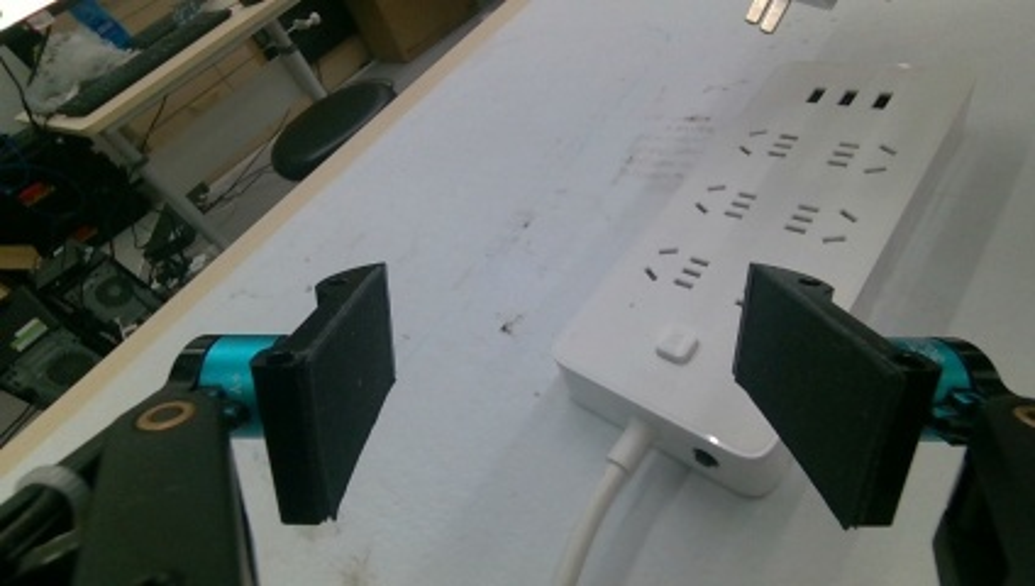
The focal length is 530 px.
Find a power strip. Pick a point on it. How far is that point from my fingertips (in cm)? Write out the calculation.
Where the fingertips would meet: at (562, 328), depth ≈ 11.4 cm
Power strip: at (836, 150), depth ≈ 22.8 cm
Forward = object depth - fingertip depth = 22.8 - 11.4 = 11.4 cm
Right of the fingertips ≈ 12.8 cm
Down from the fingertips ≈ -6.9 cm
Distance = sqrt(forward^2 + right^2 + down^2) = sqrt(11.4^2 + 12.8^2 + (-6.9)^2) = 18.5 cm
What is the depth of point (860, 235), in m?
0.196
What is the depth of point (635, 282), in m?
0.217
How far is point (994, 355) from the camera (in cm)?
18.2
